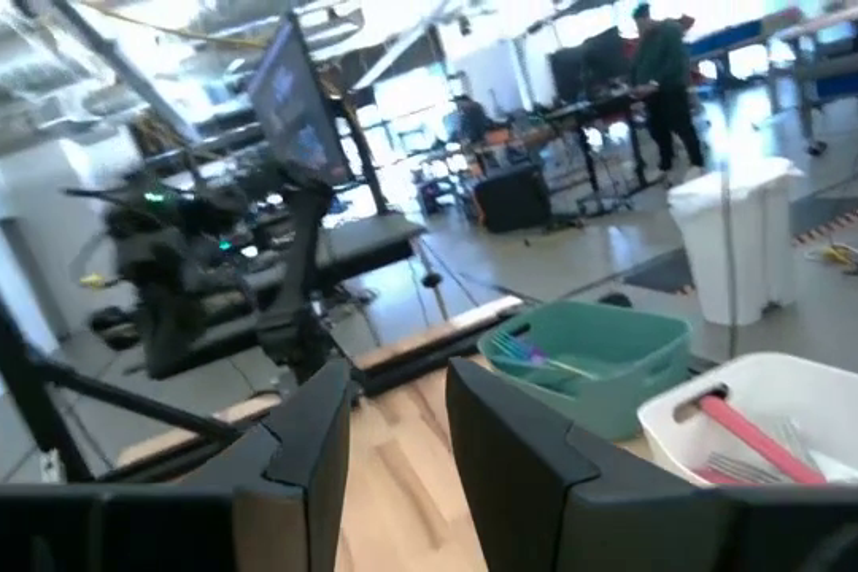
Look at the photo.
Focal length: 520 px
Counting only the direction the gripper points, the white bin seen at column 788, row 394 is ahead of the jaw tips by 0.246 m.
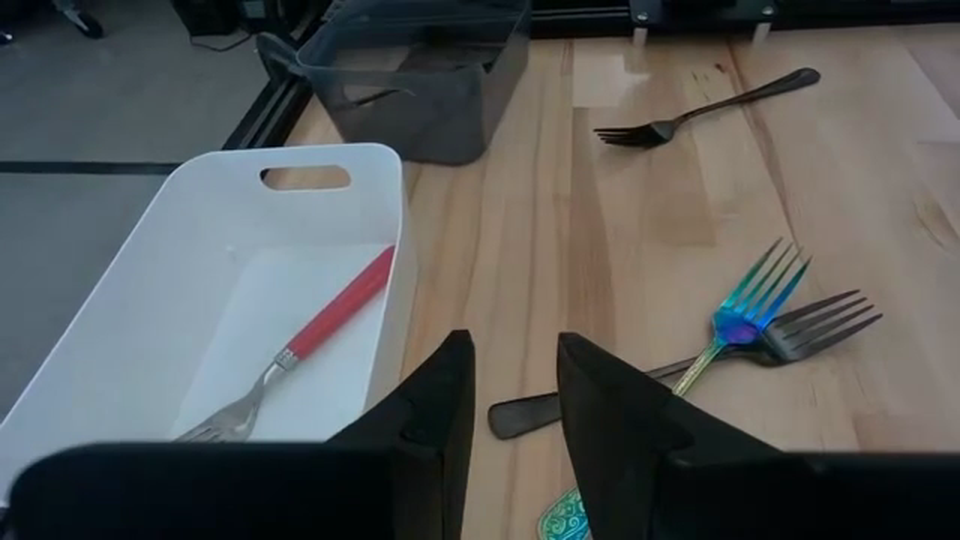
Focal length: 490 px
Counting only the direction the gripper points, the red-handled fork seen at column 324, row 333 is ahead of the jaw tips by 0.158 m.
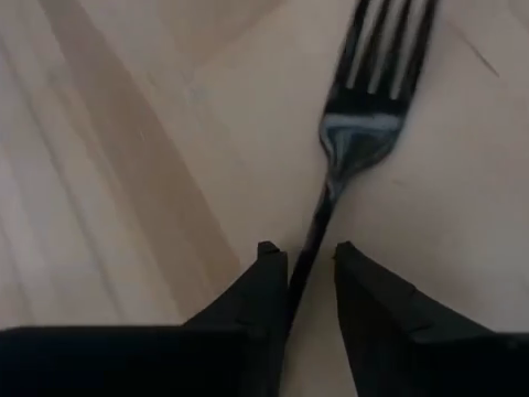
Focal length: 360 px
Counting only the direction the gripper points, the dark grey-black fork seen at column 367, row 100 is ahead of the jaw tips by 0.008 m.
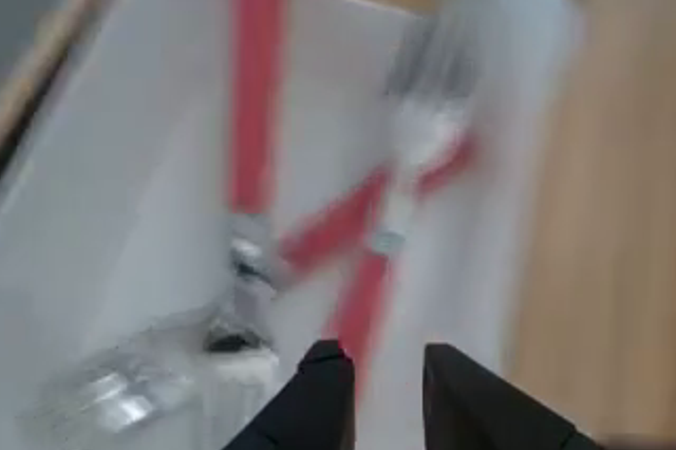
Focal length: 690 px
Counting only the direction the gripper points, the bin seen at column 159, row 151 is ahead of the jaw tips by 0.160 m.
